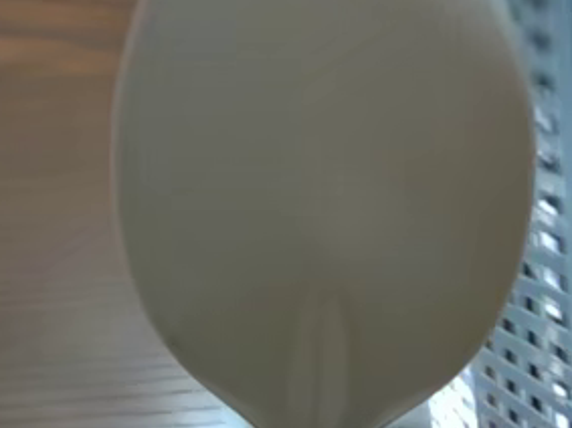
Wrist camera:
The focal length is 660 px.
**Question:** Work out how far the surface at x=59, y=142 is from the camera's viewpoint. Reply in plain English.
**Answer:** The surface at x=59, y=142 has a depth from the camera of 276 mm.

**Question:** What distance separates the surface at x=102, y=170 from the camera? Reply in plain English.
**Answer:** From the look of it, the surface at x=102, y=170 is 279 mm from the camera.

**Question:** distance from camera to the surface at x=23, y=223? Reply in plain English.
**Answer:** Relative to the camera, the surface at x=23, y=223 sits at a depth of 277 mm.

**Question:** Of the surface at x=568, y=29 and the surface at x=15, y=114, which lies nearer to the camera? Reply in plain English.
**Answer:** Looking at the surface at x=568, y=29 and the surface at x=15, y=114, what sits nearer the lens is the surface at x=568, y=29.

